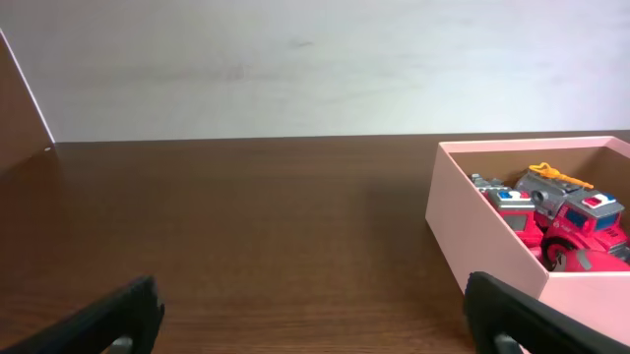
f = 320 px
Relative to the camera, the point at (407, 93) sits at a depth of 23.2 inches.
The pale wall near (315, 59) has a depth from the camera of 22.2 inches.
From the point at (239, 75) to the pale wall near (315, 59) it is 5.5 inches.
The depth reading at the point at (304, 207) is 16.8 inches.
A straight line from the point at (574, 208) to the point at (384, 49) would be 14.9 inches long.
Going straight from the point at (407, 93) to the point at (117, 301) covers 23.1 inches.
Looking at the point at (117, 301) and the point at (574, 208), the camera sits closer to the point at (117, 301).
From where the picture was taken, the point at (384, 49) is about 21.7 inches away.
